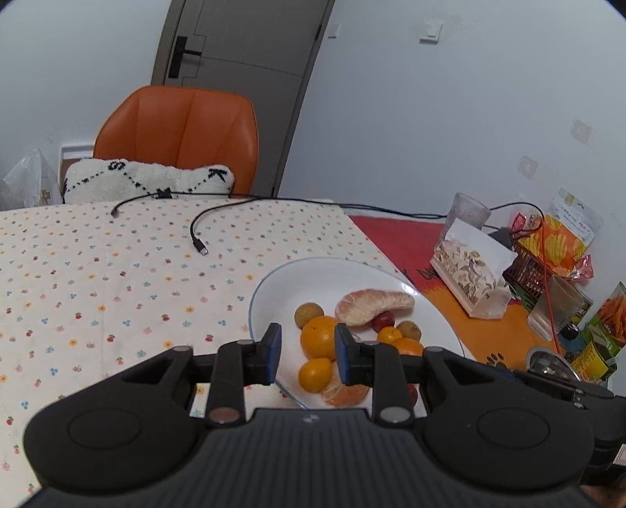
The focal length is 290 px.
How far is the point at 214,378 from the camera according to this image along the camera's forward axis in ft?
0.25

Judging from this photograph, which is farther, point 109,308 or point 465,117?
point 465,117

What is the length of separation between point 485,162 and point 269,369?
0.89 metres

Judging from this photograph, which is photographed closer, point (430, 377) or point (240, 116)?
point (430, 377)

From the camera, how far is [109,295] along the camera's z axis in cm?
23.5

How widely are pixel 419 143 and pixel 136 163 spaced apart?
91.1 cm

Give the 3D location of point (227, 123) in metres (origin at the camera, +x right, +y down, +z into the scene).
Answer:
(-0.222, -0.370, 0.700)

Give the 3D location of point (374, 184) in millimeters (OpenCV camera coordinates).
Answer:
(265, -318, 1156)

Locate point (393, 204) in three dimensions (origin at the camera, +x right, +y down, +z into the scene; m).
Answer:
(0.318, -0.219, 1.078)

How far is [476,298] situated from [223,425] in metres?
0.40

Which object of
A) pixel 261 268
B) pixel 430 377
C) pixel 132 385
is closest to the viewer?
pixel 132 385

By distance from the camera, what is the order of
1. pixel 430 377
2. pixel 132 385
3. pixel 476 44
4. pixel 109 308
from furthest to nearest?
pixel 476 44 > pixel 109 308 > pixel 430 377 > pixel 132 385

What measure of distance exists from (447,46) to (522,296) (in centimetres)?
87.5

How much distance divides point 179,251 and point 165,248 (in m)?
0.02

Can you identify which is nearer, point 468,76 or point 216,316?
point 216,316

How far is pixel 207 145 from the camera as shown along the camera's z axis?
0.72 meters

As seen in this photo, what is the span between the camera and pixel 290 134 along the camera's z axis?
169.5 cm

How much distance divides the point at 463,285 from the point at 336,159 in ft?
3.60

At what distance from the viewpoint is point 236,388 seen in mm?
73

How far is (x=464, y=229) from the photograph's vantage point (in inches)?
17.60

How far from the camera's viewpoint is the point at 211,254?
33.8 centimetres

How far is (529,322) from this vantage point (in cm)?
42.1

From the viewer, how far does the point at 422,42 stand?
82.3 cm
